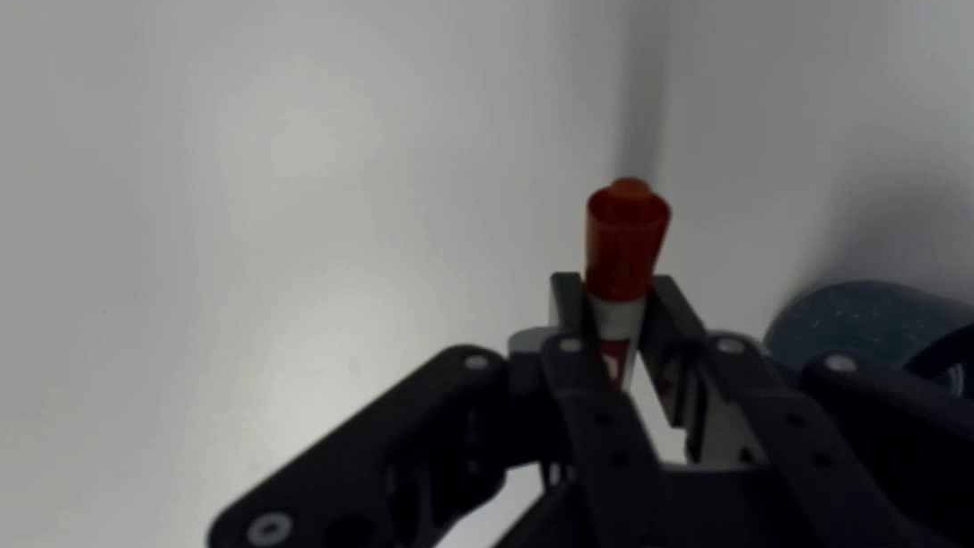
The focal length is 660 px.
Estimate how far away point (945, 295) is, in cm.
29.4
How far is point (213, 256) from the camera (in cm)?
28.2
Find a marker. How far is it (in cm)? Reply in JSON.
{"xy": [627, 211], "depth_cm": 14.7}
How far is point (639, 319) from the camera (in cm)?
16.4
